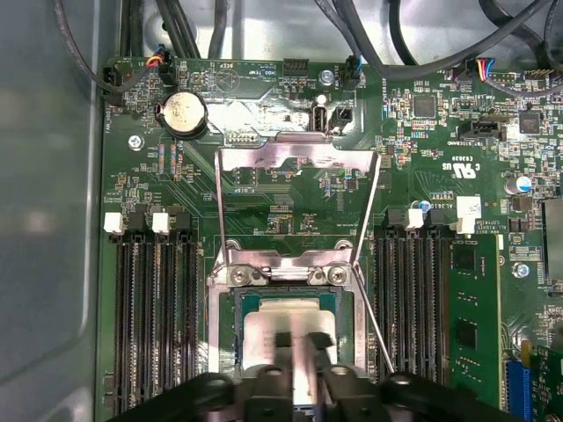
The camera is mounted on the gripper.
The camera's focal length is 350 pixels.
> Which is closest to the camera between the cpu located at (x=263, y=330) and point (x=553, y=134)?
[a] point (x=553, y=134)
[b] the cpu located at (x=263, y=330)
b
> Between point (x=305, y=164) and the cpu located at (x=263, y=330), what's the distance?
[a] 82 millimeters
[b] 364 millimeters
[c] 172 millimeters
a
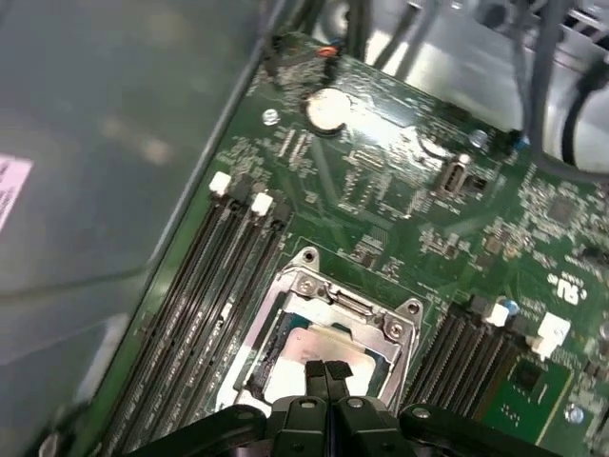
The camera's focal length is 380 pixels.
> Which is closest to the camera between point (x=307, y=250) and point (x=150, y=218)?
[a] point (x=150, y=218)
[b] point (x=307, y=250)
a
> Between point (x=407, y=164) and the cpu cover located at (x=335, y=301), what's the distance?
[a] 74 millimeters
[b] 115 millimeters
a
